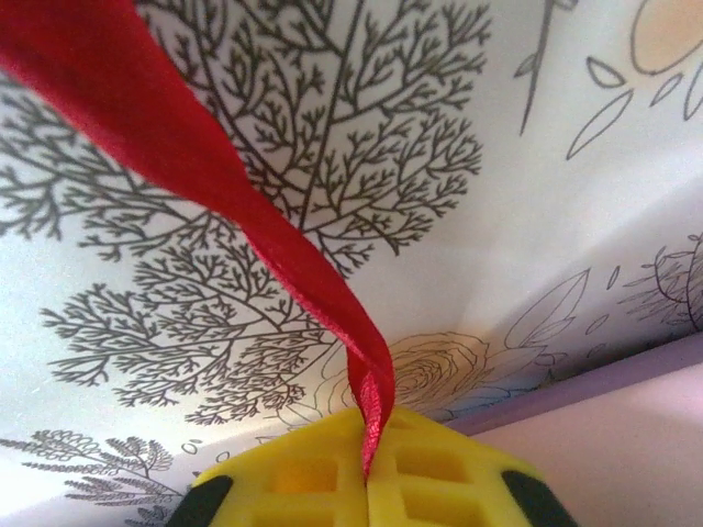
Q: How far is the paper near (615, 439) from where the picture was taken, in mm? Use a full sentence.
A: From where the picture was taken, the paper near (615, 439) is about 105 mm away.
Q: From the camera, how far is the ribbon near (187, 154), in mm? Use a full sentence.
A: The distance from the camera to the ribbon near (187, 154) is 43 mm.
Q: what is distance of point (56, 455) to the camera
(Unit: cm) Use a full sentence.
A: The distance between the lens and point (56, 455) is 8.0 cm.
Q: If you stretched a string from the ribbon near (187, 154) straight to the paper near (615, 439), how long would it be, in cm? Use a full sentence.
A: The 3D distance between the ribbon near (187, 154) and the paper near (615, 439) comes to 11.6 cm.
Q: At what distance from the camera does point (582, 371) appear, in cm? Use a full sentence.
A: The camera is separated from point (582, 371) by 12.3 cm.
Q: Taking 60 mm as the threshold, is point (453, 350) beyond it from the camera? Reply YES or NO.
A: YES
